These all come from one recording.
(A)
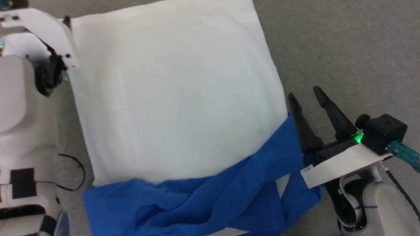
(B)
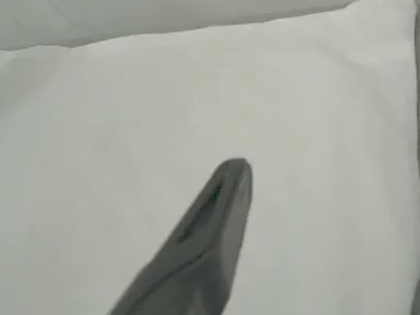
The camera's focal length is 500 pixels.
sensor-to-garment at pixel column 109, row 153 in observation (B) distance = 30.0 cm
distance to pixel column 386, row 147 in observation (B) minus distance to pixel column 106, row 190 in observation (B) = -5.2 cm
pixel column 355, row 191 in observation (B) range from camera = 21.5 cm
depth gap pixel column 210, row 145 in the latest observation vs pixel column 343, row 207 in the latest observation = 6.1 cm
